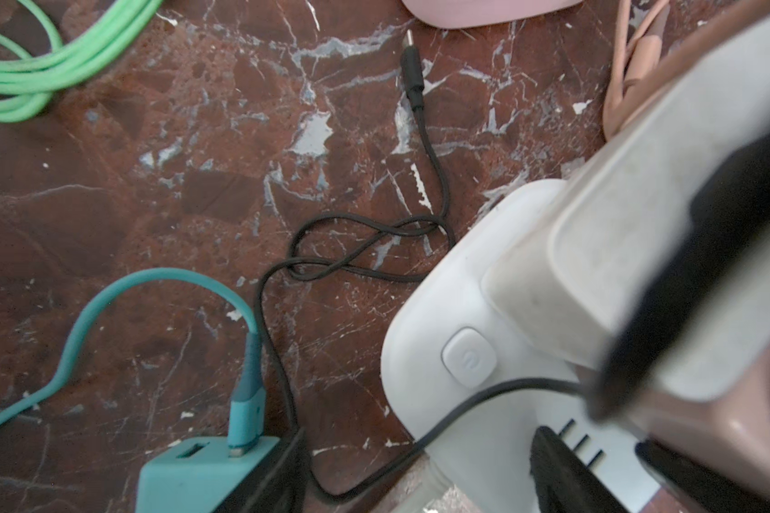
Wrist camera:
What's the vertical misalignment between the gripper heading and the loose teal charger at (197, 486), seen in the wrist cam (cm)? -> 1.6 cm down
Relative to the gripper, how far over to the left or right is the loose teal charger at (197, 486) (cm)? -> 7.2 cm to the left
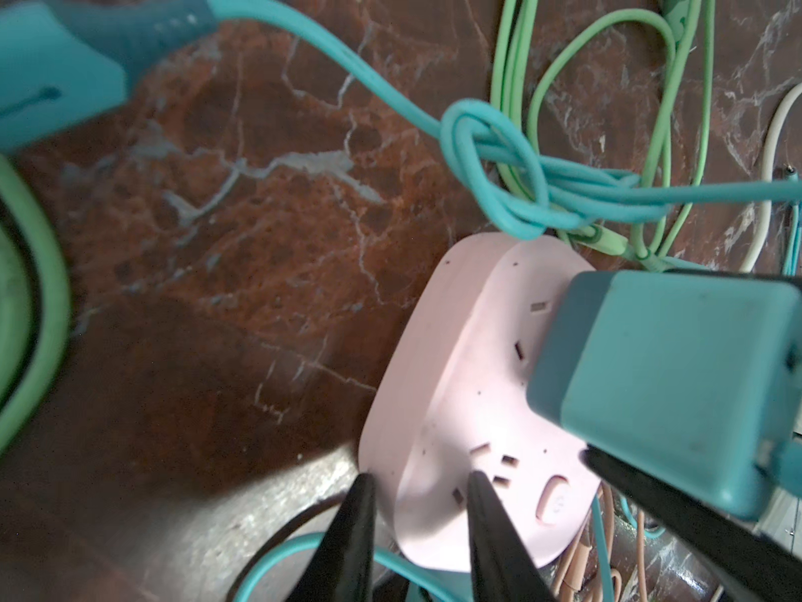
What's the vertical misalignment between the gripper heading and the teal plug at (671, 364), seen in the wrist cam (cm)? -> 4.6 cm up
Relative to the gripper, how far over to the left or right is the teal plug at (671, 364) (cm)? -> 5.1 cm to the right
